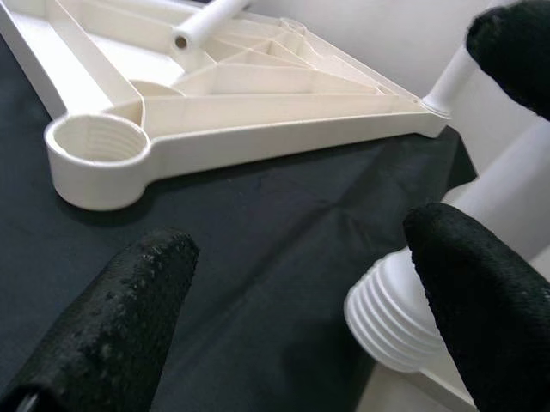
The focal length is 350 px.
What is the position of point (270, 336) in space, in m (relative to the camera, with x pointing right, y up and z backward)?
(-0.006, -0.074, -0.198)

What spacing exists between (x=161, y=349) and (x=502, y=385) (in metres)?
0.066

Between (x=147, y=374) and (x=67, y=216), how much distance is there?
0.177 m

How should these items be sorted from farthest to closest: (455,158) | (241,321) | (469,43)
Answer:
(455,158) > (241,321) > (469,43)

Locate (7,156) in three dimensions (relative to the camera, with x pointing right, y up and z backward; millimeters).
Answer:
(-177, 32, -223)

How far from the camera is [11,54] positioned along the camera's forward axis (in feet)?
1.037

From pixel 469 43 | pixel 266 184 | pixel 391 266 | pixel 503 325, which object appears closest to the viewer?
pixel 503 325

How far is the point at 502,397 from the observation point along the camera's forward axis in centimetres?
6.4

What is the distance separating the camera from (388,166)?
0.433 m

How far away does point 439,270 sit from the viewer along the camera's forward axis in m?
0.083

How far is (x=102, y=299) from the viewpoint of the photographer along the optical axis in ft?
0.203

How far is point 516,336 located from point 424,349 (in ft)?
0.305

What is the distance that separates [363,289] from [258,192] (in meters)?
0.138

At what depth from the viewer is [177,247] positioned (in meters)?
0.087

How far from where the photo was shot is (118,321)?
6.0 centimetres

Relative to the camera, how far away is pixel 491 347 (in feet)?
0.217

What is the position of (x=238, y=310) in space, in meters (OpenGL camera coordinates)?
(-0.024, -0.061, -0.203)

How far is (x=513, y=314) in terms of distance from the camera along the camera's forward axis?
0.062m

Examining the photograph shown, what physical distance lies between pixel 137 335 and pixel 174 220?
171 millimetres

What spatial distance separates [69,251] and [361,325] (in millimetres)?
162

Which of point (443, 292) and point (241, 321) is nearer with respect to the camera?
point (443, 292)

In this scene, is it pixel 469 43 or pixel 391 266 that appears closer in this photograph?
pixel 469 43

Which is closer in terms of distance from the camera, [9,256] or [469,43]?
[469,43]
